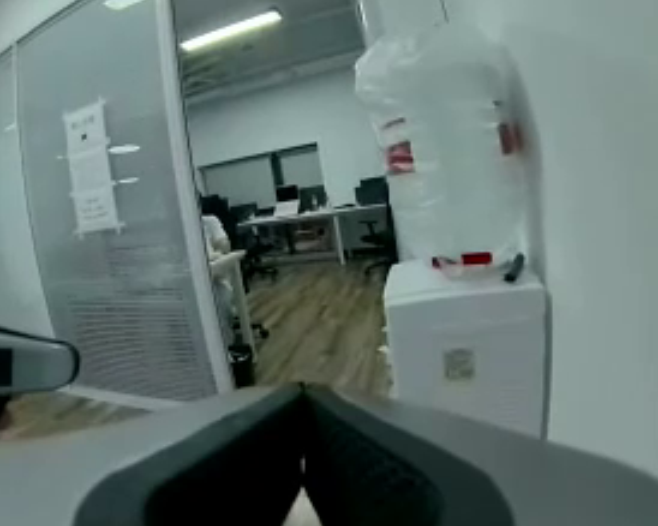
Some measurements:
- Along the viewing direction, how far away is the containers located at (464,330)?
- 0.614 metres
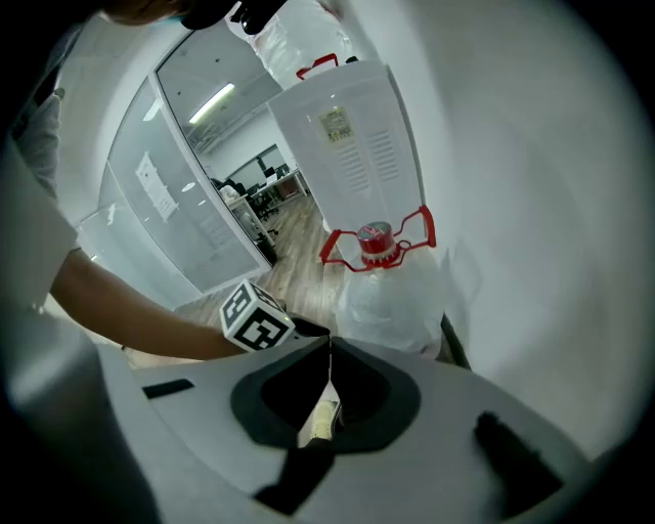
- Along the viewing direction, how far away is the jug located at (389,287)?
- 0.254 metres
